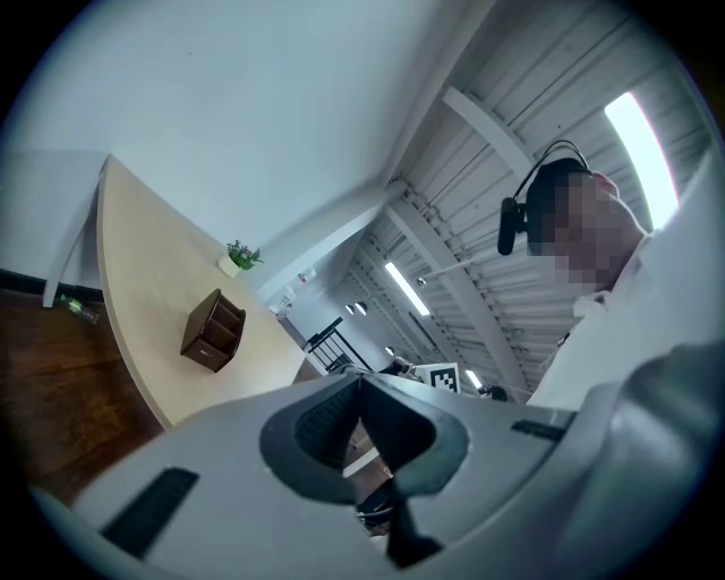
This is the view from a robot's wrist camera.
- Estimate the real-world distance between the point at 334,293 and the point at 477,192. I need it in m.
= 3.71
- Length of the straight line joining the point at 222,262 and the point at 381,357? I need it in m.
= 4.42
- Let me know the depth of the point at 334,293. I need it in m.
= 4.41
